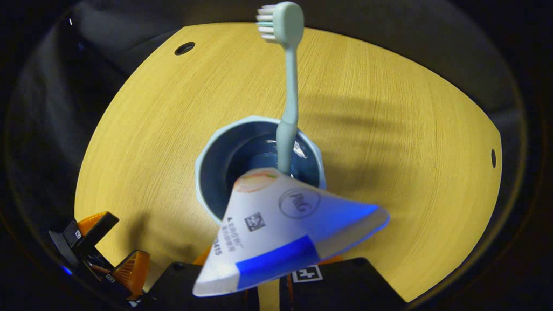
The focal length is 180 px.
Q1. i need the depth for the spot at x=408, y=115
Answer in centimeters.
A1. 19.5

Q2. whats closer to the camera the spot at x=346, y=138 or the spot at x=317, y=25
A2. spot at x=346, y=138

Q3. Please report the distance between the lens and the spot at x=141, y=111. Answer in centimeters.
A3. 22.0

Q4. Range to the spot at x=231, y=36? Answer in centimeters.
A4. 25.0

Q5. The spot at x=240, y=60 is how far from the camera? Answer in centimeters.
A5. 23.2

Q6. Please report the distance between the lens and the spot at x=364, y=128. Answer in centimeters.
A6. 19.2

